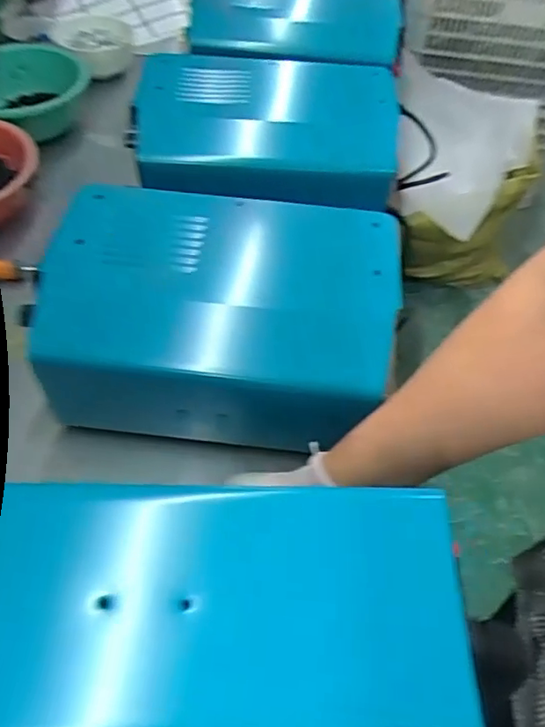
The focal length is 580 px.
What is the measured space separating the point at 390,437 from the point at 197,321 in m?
0.19

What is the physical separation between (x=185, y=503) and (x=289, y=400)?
0.643ft

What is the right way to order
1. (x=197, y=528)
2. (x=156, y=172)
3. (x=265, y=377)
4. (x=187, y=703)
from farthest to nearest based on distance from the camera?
(x=156, y=172)
(x=265, y=377)
(x=197, y=528)
(x=187, y=703)

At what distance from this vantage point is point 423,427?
359 mm

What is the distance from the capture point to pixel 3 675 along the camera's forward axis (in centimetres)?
23.2

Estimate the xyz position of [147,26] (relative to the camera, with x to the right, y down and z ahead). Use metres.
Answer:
(-0.231, -0.621, 1.070)

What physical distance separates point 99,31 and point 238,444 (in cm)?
81.3

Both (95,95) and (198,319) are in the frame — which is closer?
(198,319)

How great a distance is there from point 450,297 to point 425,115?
0.54 meters

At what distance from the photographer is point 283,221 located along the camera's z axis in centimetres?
53.8

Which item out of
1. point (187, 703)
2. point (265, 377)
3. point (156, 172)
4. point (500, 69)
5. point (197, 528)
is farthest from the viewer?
point (500, 69)

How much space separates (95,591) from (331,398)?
24.3cm

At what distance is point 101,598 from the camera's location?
0.811 ft

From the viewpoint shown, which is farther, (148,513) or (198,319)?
(198,319)

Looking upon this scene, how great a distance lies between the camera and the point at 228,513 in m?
0.27

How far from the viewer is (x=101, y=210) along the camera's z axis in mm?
533

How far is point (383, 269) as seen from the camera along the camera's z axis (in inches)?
19.78

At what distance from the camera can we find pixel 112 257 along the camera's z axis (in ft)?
1.63

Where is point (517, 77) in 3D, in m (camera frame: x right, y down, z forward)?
(0.789, -0.919, 1.866)

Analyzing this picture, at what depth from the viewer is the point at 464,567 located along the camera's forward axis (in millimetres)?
1286

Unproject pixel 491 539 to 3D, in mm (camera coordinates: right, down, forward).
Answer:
(509, 409, 1345)

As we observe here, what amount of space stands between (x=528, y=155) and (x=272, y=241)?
5.672 feet

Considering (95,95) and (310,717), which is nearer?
(310,717)
